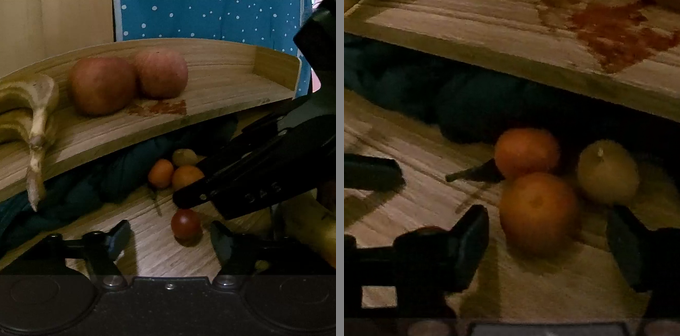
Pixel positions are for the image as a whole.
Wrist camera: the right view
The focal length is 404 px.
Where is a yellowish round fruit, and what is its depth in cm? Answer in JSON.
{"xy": [607, 171], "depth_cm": 15.9}
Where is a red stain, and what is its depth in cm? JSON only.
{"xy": [619, 28], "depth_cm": 14.6}
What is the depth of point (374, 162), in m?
0.17
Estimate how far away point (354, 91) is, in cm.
24.4
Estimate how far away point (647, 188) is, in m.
0.17
